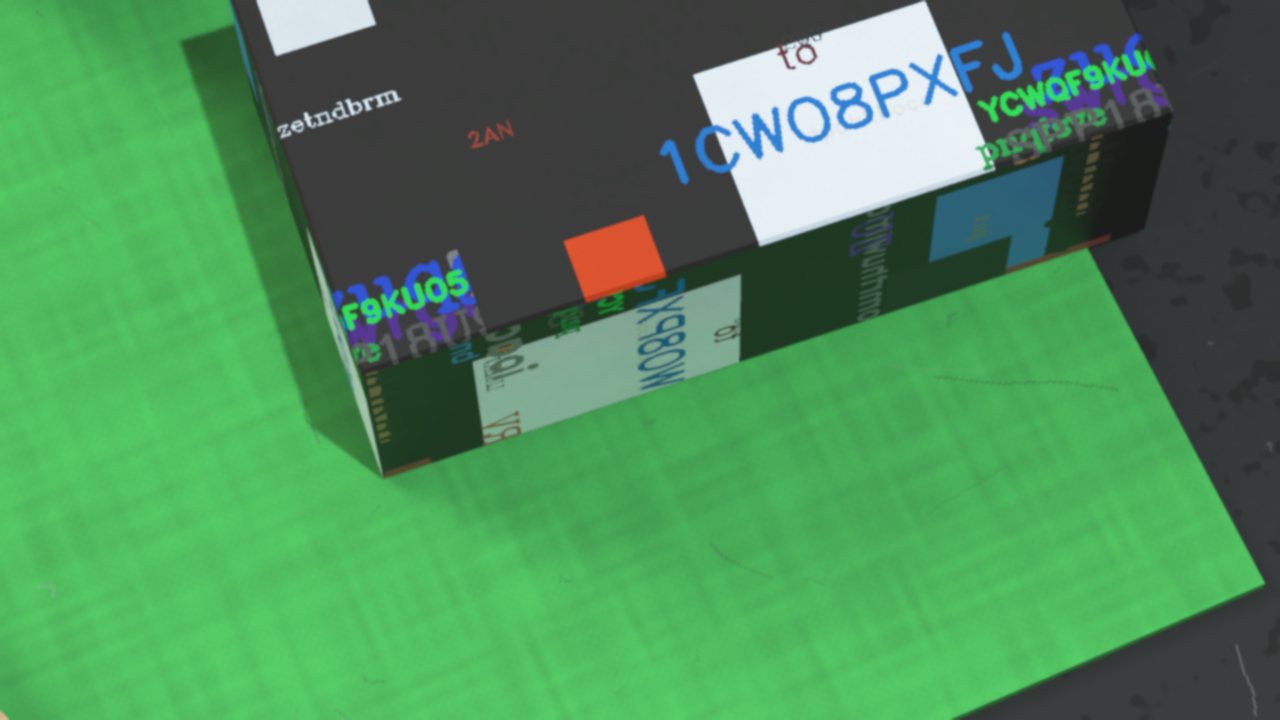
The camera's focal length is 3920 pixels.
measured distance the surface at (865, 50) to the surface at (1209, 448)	11.1 centimetres.
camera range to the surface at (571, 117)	76.2 centimetres.
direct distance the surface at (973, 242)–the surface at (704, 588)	8.8 centimetres.
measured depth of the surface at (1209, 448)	79.8 centimetres.
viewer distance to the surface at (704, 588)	78.5 centimetres.
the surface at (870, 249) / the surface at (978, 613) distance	7.6 centimetres.
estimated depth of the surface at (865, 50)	76.7 centimetres.
